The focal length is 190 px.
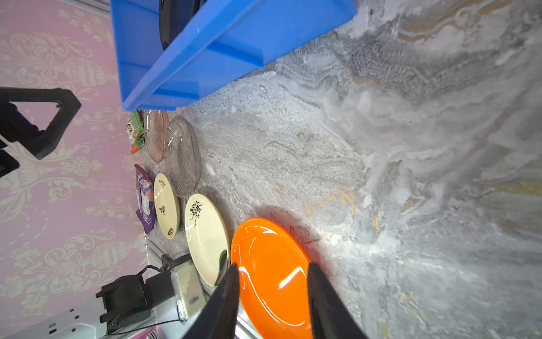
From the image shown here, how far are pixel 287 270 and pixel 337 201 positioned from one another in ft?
0.340

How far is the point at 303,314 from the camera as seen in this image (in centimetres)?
21.2

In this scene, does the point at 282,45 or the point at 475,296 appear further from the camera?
the point at 282,45

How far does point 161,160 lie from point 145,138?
144mm

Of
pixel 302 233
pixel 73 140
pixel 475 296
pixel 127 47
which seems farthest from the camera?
pixel 73 140

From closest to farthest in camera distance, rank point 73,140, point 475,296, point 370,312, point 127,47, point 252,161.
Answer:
point 475,296 < point 370,312 < point 252,161 < point 127,47 < point 73,140

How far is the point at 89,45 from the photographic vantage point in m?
0.608

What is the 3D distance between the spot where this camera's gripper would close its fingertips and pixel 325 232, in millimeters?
109

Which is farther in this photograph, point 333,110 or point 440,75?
point 333,110

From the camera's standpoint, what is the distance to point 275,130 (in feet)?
0.721

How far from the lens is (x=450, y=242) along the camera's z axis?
0.125 m

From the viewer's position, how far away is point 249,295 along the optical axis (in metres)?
0.264

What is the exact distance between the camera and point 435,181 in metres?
0.128

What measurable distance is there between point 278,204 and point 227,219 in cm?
12.0

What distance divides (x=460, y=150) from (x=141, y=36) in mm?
451

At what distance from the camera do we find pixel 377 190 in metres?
0.153

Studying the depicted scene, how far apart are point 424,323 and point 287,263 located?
0.410 feet

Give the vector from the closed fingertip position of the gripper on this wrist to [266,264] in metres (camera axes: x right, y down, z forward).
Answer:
(-0.007, 0.070, 0.153)

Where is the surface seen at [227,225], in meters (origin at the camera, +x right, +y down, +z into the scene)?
(-0.074, 0.092, 0.312)

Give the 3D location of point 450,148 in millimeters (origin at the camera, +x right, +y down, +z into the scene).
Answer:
(113, -10, 121)

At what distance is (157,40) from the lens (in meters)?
0.347

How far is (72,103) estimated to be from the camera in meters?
0.173

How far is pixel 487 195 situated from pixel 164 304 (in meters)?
0.619

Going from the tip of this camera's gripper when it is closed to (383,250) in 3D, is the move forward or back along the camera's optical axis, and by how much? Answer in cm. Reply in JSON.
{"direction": "forward", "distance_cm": 6.0}

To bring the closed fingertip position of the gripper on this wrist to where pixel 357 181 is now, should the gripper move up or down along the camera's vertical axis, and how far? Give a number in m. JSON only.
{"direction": "up", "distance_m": 0.038}

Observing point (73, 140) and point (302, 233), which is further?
point (73, 140)

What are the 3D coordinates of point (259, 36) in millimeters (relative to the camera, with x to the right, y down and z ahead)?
(-11, -98, 156)
